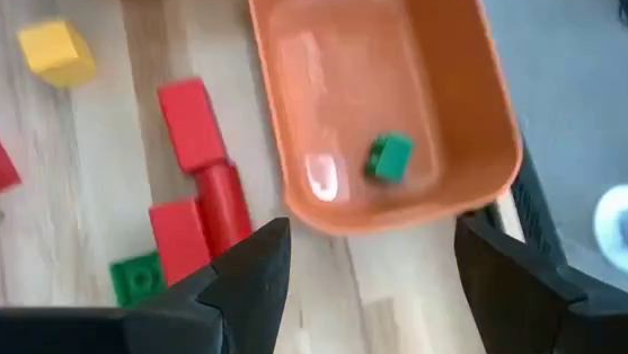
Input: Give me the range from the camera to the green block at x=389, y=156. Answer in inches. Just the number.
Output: 9.9
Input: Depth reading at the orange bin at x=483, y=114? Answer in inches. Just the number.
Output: 9.2
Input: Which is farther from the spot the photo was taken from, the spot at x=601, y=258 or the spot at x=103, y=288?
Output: spot at x=601, y=258
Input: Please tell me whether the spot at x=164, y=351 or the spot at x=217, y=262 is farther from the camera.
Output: spot at x=217, y=262
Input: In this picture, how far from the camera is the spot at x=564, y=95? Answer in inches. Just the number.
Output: 50.6
